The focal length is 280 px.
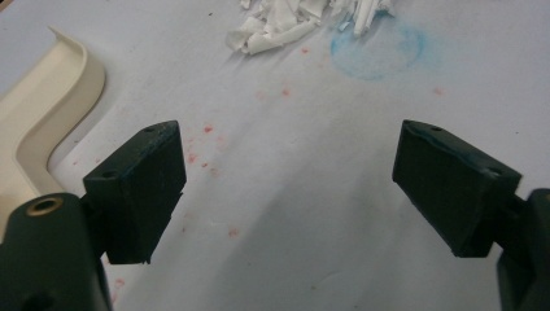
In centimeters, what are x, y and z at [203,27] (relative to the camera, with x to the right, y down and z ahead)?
(-4.9, -8.7, 19.1)

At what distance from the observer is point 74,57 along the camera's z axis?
0.211 meters

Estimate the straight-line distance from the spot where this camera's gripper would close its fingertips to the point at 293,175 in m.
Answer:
0.023

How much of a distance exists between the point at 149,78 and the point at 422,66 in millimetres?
160

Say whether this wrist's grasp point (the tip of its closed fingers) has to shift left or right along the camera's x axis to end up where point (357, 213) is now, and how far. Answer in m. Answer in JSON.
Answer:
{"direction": "right", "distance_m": 0.028}

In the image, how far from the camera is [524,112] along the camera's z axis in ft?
0.366

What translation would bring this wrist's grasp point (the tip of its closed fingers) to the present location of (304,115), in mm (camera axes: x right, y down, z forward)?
(9, -15, 31)

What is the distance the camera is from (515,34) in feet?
0.417

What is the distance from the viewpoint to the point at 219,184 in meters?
0.134

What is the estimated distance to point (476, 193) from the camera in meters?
0.067

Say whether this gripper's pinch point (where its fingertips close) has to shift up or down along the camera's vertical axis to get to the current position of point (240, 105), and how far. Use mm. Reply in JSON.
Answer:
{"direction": "up", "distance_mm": 22}

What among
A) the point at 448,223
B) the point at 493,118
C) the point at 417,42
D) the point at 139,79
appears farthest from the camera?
the point at 139,79

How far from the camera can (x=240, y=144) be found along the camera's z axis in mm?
141

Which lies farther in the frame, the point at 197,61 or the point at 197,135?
the point at 197,61

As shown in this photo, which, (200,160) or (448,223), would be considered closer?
(448,223)

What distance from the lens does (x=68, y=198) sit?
0.068m

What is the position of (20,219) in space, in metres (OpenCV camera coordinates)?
(-0.056, 0.014, 0.062)

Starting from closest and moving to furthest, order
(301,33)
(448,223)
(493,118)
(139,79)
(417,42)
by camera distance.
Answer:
1. (448,223)
2. (493,118)
3. (417,42)
4. (301,33)
5. (139,79)

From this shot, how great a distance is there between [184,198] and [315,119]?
0.074 meters

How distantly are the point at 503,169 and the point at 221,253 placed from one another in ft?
0.332

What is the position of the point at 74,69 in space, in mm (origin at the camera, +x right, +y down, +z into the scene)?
(-149, -64, 208)

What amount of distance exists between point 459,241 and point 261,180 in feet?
0.260

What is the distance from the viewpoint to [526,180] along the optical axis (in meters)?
0.101

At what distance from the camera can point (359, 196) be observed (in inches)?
4.50

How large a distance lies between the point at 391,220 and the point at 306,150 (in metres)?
0.046

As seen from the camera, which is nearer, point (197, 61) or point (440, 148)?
point (440, 148)
